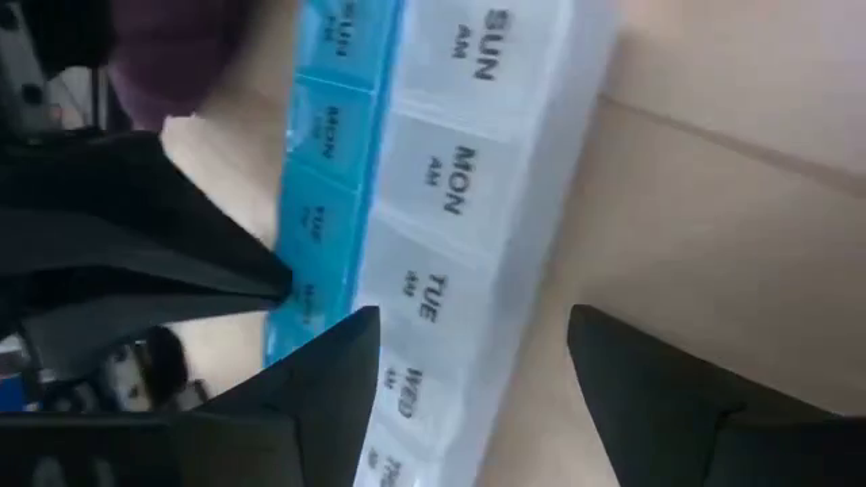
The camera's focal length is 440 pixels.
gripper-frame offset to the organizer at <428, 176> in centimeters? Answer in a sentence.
Relative to the jaws and in their own frame, the organizer at <428, 176> is 1.2 cm to the left, 3.5 cm up and 0.4 cm forward.
